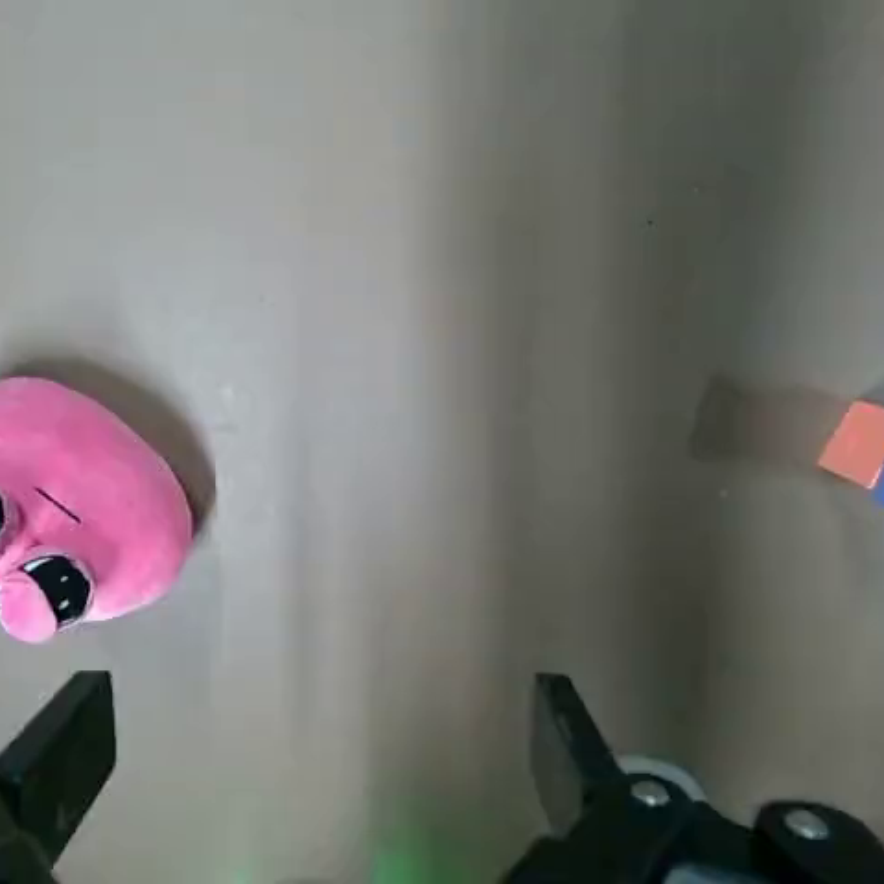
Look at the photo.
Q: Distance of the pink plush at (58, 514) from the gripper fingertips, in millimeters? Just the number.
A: 351
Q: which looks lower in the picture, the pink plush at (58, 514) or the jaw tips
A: the jaw tips
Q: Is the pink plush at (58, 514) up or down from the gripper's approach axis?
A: down
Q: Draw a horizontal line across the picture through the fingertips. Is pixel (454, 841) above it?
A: no
